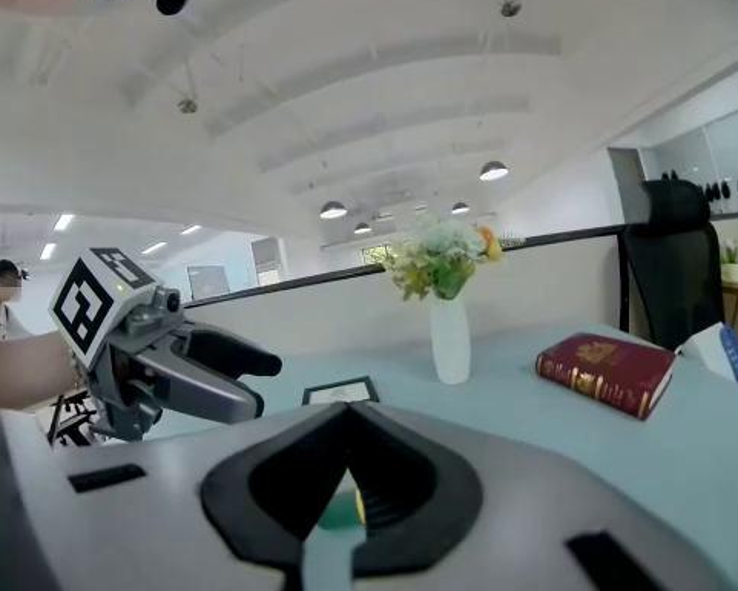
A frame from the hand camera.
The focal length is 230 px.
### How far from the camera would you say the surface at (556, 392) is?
Around 0.334 metres

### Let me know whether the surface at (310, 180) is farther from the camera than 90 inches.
Yes

